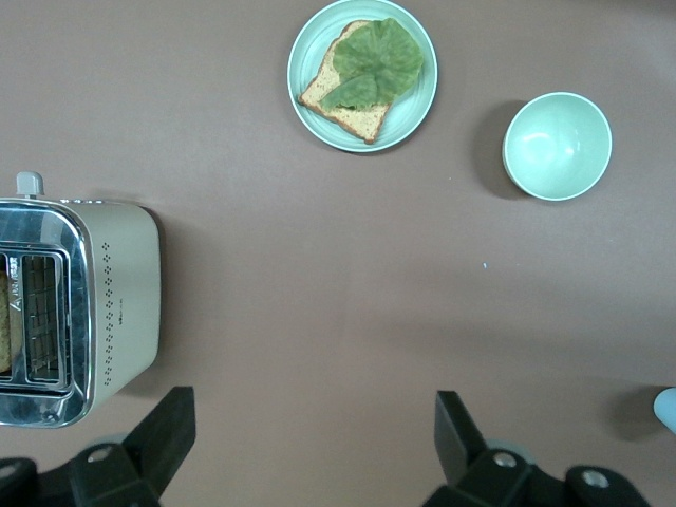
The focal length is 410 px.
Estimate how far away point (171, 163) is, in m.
0.582
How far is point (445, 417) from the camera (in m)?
0.135
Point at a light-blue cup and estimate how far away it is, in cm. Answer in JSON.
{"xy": [557, 147], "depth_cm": 55.3}
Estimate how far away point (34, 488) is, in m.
0.098
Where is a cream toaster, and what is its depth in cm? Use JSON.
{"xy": [78, 258], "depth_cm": 42.7}
